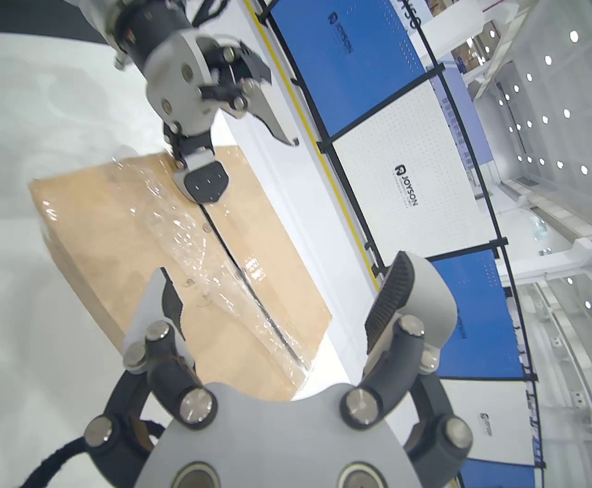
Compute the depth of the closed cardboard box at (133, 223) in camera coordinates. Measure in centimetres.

About 20 centimetres.

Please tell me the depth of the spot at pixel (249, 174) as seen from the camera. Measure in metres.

About 0.32 metres.

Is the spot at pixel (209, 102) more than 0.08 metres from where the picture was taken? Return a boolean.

True

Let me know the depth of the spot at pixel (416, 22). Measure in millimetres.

About 1579 millimetres.

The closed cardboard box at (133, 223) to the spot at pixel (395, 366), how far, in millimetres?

About 224 millimetres.

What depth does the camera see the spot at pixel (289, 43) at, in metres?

About 2.03 metres.

